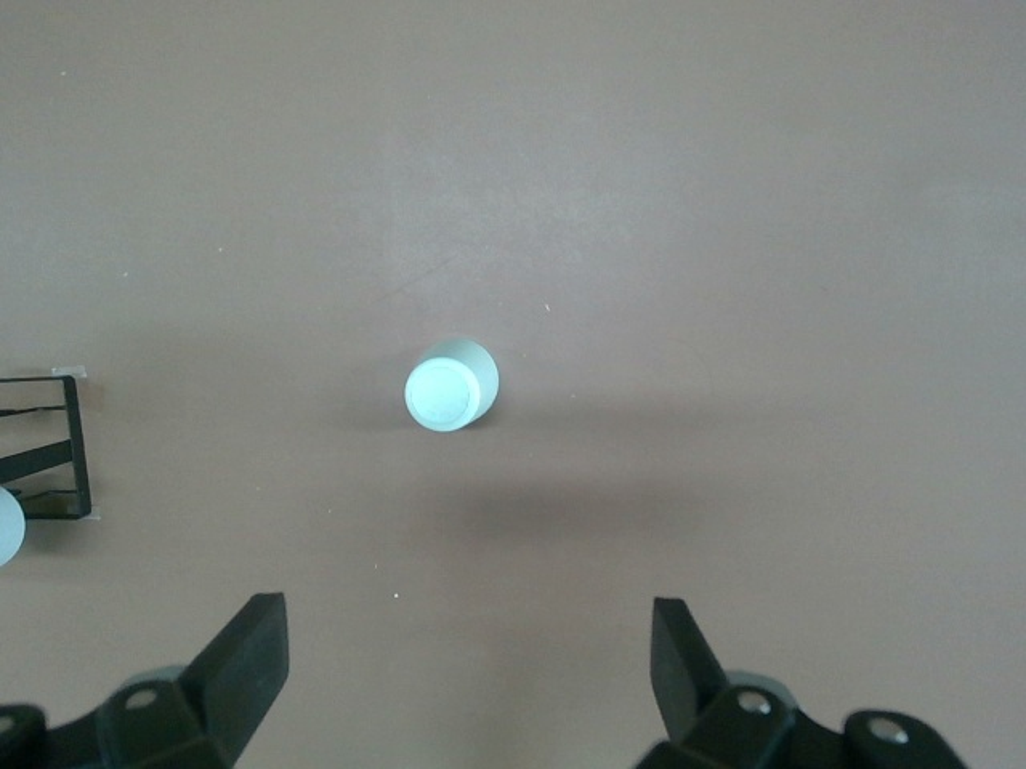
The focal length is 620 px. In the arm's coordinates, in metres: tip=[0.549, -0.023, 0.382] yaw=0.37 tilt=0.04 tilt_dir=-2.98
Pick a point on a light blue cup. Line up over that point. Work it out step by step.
Light blue cup: at (454, 383)
Where the gripper would land: (517, 407)
Gap right in the picture ≈ -0.043 m
Gap up in the picture ≈ 0.031 m
Picture right, in the arm's axes = (cos(yaw), sin(yaw)) = (cos(0.37), sin(0.37)) = (0.932, 0.362)
Picture up, in the arm's axes = (-sin(yaw), cos(yaw)) = (-0.362, 0.932)
Move = gap right * picture right + gap up * picture up = -0.043 * (0.932, 0.362) + 0.031 * (-0.362, 0.932) = (-0.051, 0.013) m
Target = tip + move = (0.549, -0.023) + (-0.051, 0.013) = (0.498, -0.010) m
Length of the move = sqrt((-0.051)^2 + 0.013^2) = 0.053 m
Lined up to begin with (within 0.02 m)? 0.053 >= 0.02, so no
